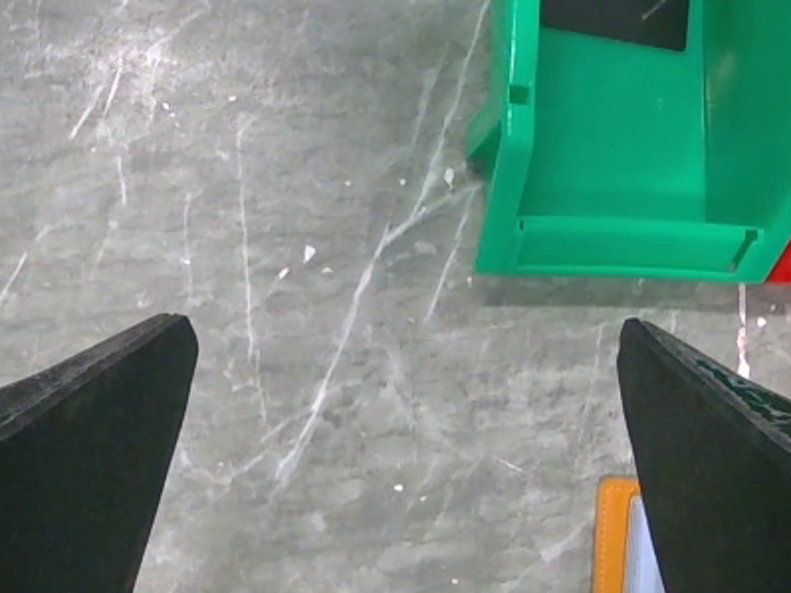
How far forward until the jaws are level with the green bin at column 655, row 137?
Answer: 179mm
Measure the sideways offset of the green bin at column 655, row 137 from the jaws.
Answer: 95mm to the right
